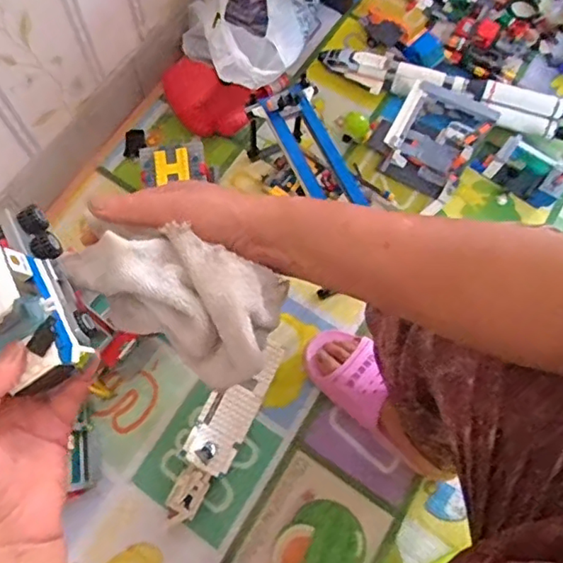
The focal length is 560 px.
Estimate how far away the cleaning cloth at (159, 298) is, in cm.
39.0
